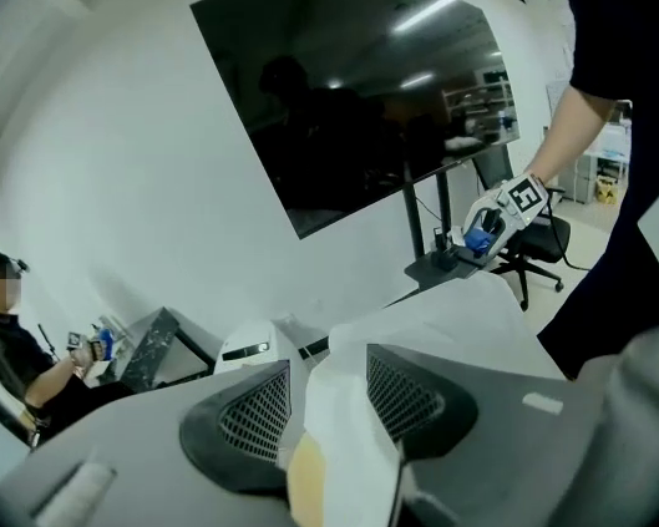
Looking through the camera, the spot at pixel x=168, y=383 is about 38.6 inches away.
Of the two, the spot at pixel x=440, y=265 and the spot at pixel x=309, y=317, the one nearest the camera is the spot at pixel x=440, y=265.
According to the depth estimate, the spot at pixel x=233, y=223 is 31.9 inches from the camera.
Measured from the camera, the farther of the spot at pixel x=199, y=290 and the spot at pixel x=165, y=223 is the spot at pixel x=199, y=290.
